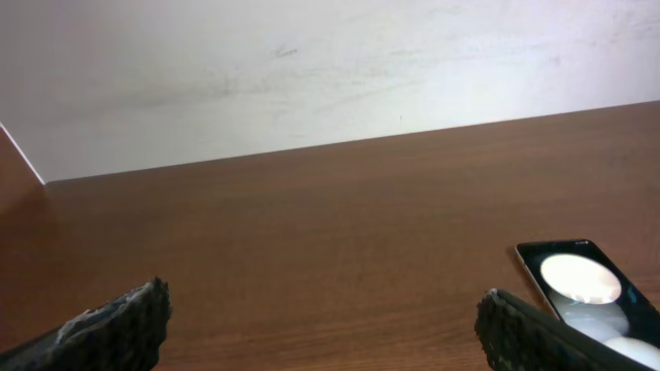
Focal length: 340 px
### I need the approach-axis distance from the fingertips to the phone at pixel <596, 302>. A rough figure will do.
13 centimeters.

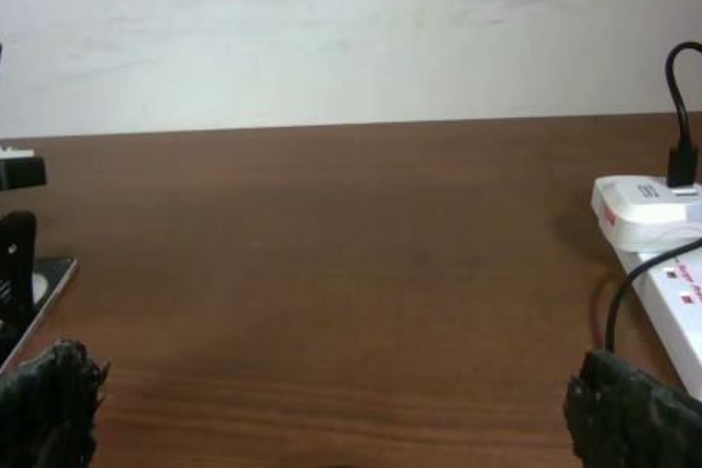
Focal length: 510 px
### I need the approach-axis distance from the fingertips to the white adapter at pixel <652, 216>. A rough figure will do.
21 centimeters.

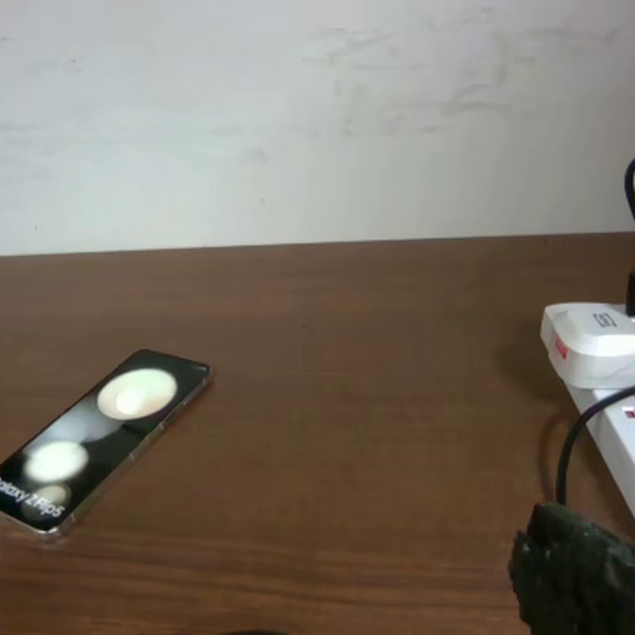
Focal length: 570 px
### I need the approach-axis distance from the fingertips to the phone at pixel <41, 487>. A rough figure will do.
19 centimeters.

